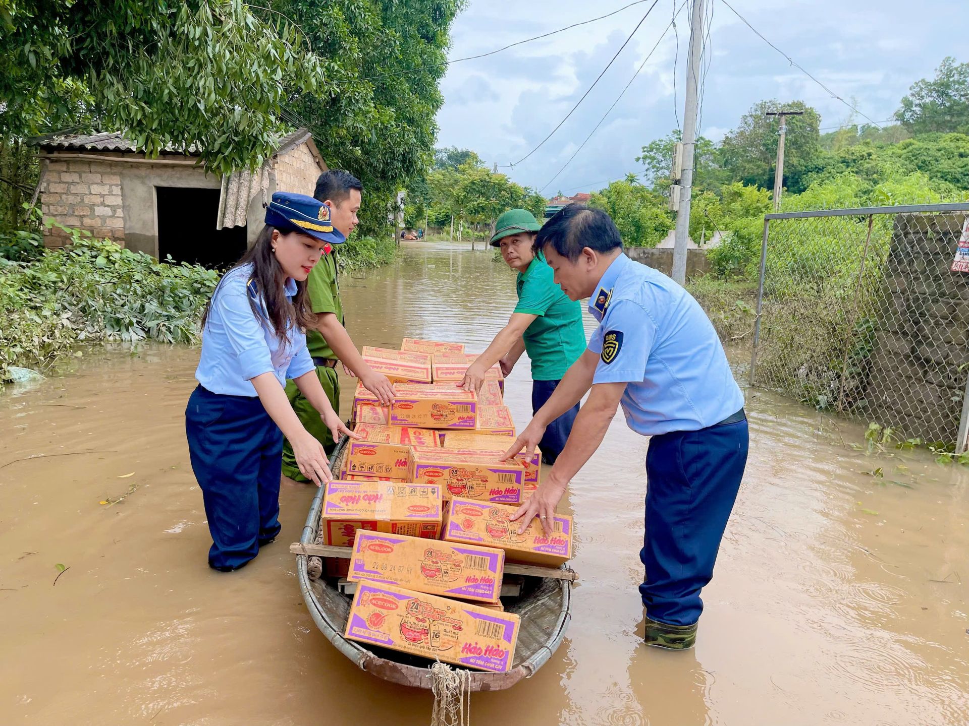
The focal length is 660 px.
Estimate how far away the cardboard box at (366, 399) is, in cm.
377.9
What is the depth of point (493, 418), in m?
3.764
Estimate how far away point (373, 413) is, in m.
3.701
